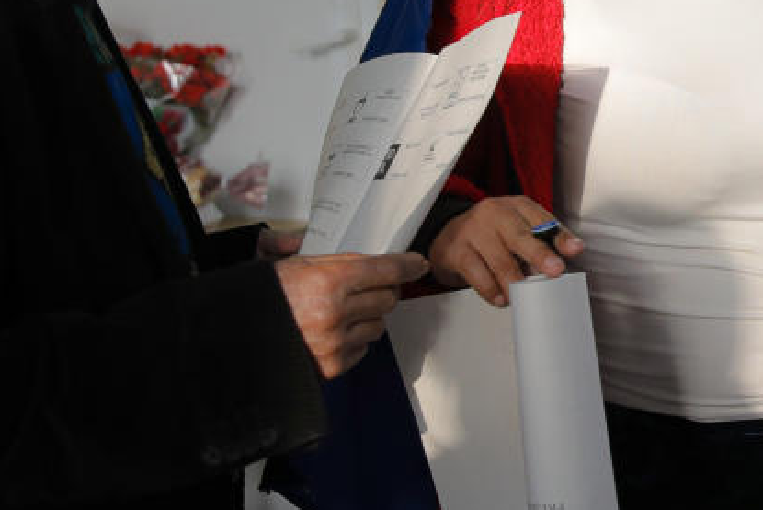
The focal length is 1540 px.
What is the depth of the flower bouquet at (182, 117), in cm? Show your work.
Edges: (134, 41), (209, 201)
Physical size ≈ 36.7 cm
Size in the image = √((209 - 134)² + (201 - 41)²) = 177 px
Depth = focal length × physical size / size in the image = 1540 × 36.7 / 177 = 319.3 cm
